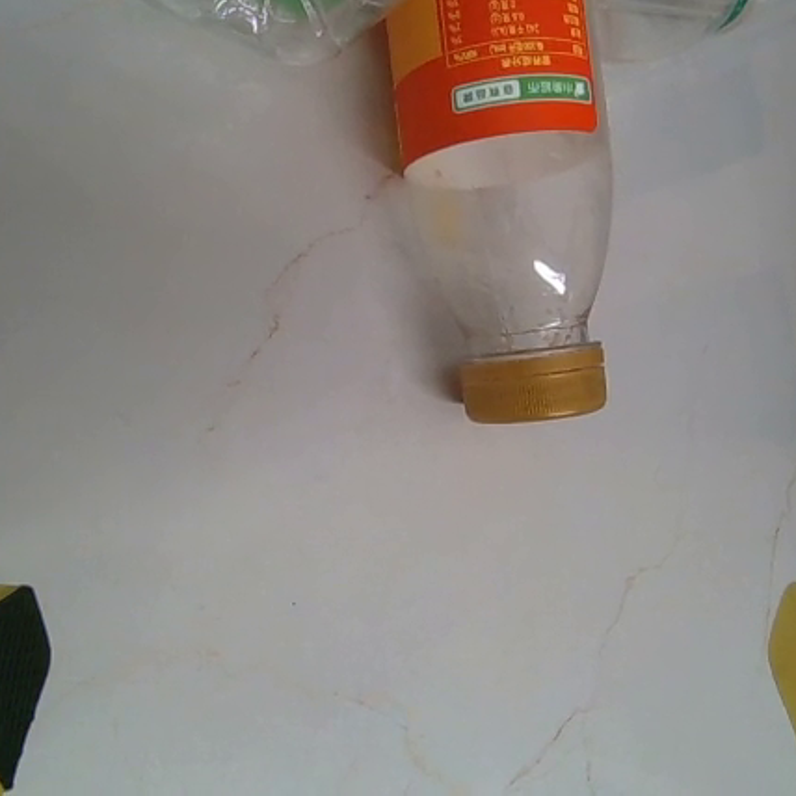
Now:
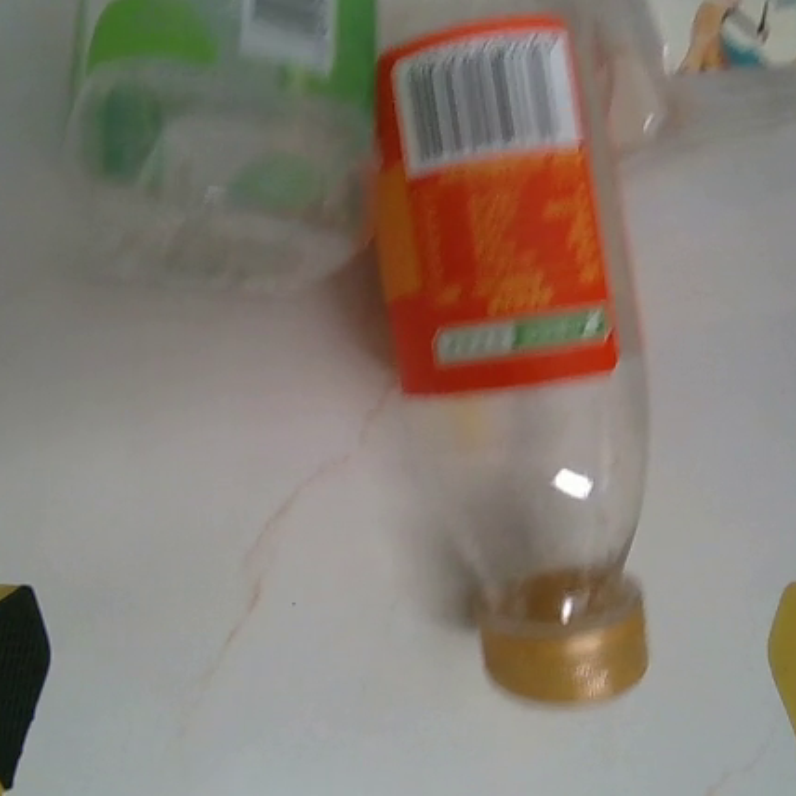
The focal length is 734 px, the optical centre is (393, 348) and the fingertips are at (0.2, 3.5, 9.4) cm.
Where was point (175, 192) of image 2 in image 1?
out of view
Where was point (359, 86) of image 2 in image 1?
out of view
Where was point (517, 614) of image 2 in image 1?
[501, 351]
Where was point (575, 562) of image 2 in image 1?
[551, 306]
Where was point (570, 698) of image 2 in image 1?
[540, 415]
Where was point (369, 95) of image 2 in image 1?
out of view
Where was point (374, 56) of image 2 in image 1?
out of view
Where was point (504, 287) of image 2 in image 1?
[514, 48]
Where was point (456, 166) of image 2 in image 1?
out of view
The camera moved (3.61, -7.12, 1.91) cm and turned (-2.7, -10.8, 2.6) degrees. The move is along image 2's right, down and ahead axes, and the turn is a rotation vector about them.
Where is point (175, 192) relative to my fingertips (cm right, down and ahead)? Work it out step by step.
Match in image 1: out of view, so can't triangulate
Depth ≈ 11.3 cm
Right of the camera = (x - centre x) · depth / focal length = (175 - 393) · 11.3 / 734 = -3.4 cm
Down from the camera = (y - centre y) · depth / focal length = (192 - 348) · 11.3 / 734 = -2.4 cm
Offset = (right, down, depth) - fingertips = (-3.4, -2.4, 11.3) - (0.2, 3.5, 9.4) = (-3.6, -5.9, 1.9) cm
If I closed now, would that point be between the fingertips? no
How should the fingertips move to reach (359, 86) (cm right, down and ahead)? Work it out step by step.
Match in image 1: out of view, so can't triangulate
Depth ≈ 13.6 cm
Right of the camera = (x - centre x) · depth / focal length = (359 - 393) · 13.6 / 734 = -0.6 cm
Down from the camera = (y - centre y) · depth / focal length = (86 - 348) · 13.6 / 734 = -4.9 cm
Offset = (right, down, depth) - fingertips = (-0.6, -4.9, 13.6) - (0.2, 3.5, 9.4) = (-0.8, -8.4, 4.2) cm
If I closed now, would that point be between the fingertips? no
